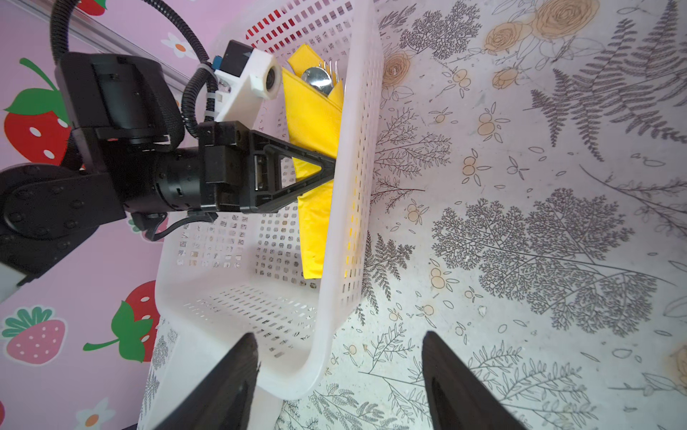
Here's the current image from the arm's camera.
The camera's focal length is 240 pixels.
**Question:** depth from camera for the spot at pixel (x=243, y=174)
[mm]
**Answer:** 203 millimeters.

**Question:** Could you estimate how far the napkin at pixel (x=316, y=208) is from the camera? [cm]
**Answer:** 22.2 centimeters.

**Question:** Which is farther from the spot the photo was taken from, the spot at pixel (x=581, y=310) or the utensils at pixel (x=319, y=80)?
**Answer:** The utensils at pixel (x=319, y=80).

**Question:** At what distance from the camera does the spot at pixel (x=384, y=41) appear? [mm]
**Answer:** 299 millimeters.

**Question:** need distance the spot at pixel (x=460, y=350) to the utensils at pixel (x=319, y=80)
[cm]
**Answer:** 25.3 centimeters.

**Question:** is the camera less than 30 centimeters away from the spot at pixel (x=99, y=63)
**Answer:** Yes.

